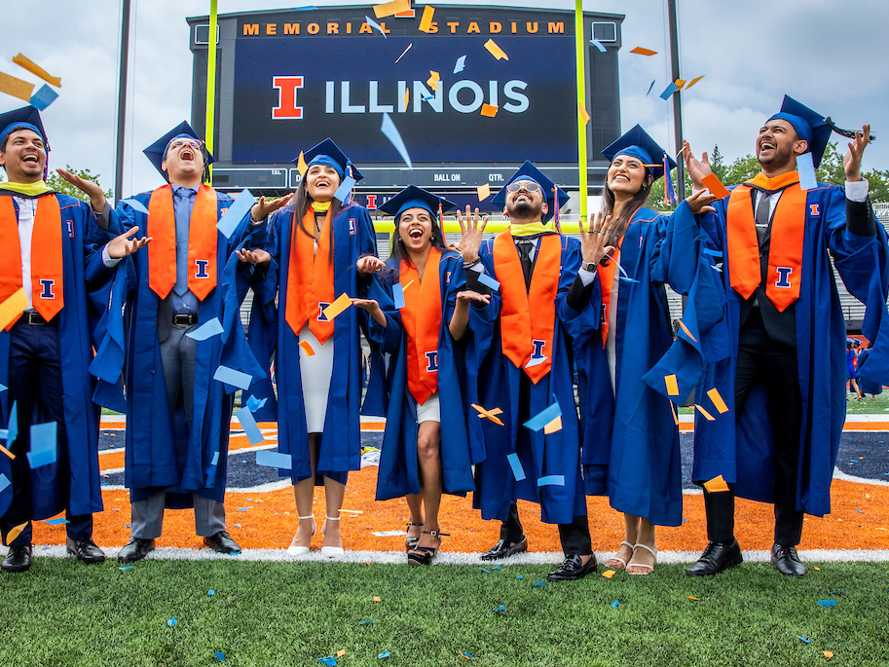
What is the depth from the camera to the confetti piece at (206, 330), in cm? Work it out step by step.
Edge pixels: (186, 336), (218, 319)
Physical span across the view ≈ 16.9 cm
Apparent span = sqrt((218 - 186)^2 + (336 - 319)^2) = 36 px
Focal length ≈ 720 px
Depth = focal length * physical span / apparent span = 720 * 16.9 / 36 = 338.0 cm
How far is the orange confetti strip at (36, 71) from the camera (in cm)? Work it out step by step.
Edge pixels: (14, 55), (61, 85)
Physical span across the view ≈ 26.3 cm
Apparent span = sqrt((61 - 14)^2 + (85 - 55)^2) = 56 px
Depth = focal length * physical span / apparent span = 720 * 26.3 / 56 = 338.1 cm
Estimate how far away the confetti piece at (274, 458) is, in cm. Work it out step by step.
Edge pixels: (255, 457), (292, 462)
Physical span across the view ≈ 16.4 cm
Apparent span = sqrt((292 - 255)^2 + (462 - 457)^2) = 37 px
Depth = focal length * physical span / apparent span = 720 * 16.4 / 37 = 319.1 cm
